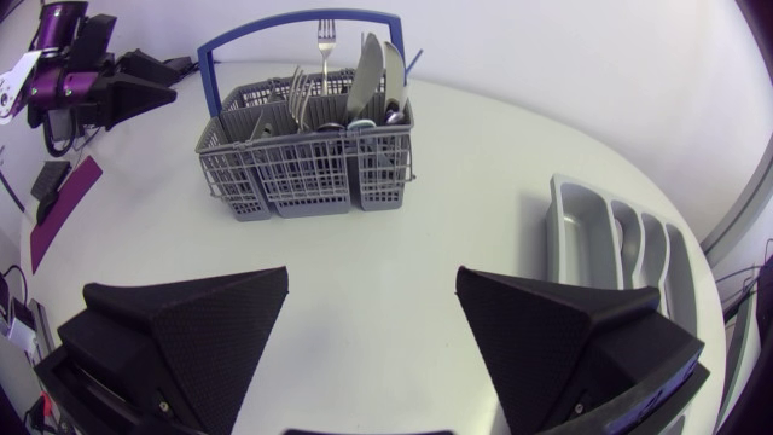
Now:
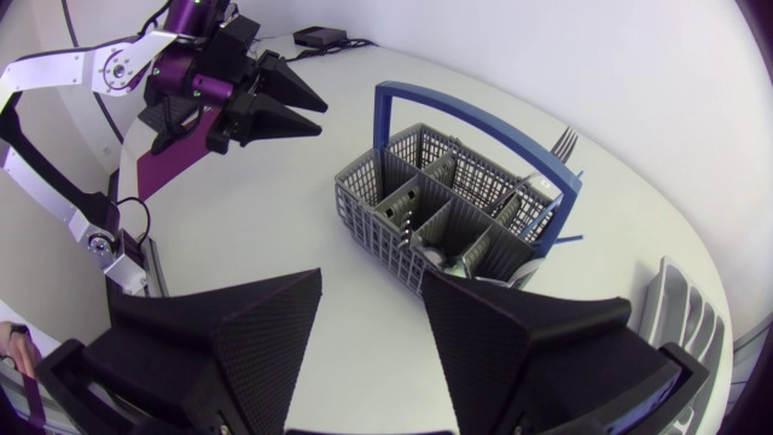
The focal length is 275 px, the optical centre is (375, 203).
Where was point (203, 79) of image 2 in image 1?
moved
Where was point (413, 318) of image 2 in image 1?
hidden
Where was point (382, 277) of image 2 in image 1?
hidden
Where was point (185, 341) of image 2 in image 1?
on the gripper
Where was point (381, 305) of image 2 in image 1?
hidden
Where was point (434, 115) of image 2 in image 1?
hidden
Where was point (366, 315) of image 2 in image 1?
hidden
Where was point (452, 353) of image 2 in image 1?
on the gripper
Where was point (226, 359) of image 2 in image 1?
on the gripper
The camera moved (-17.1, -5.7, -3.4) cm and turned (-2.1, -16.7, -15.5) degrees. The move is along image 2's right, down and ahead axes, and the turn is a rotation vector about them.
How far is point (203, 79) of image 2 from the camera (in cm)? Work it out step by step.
In image 1: it moved, so can't triangulate
Depth by eye ≈ 20.8 cm
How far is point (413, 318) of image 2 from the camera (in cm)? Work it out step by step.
In image 1: hidden, so can't triangulate
Depth by eye ≈ 30.9 cm
